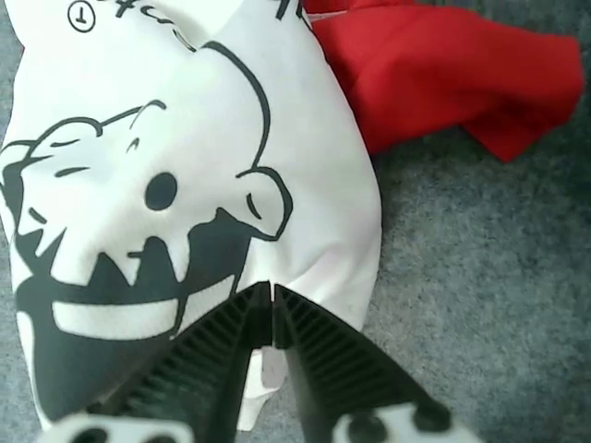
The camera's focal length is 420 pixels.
Measure the straight-line distance from the red shirt at (x=442, y=74) to the white shirt at (x=176, y=185). (Unit: cm)
10.2
Could you figure out which of the red shirt at (x=442, y=74) and the white shirt at (x=176, y=185) is farther away?
red shirt
What's the depth of the point at (x=107, y=257) in this frame (cm)?
11.1
Let me know whether the point at (x=385, y=163) is farther from the camera than 8 cm. Reply YES or NO.
YES
I need to know if the point at (x=401, y=263) is closer than 14 cm to the camera. Reply YES or NO.
NO
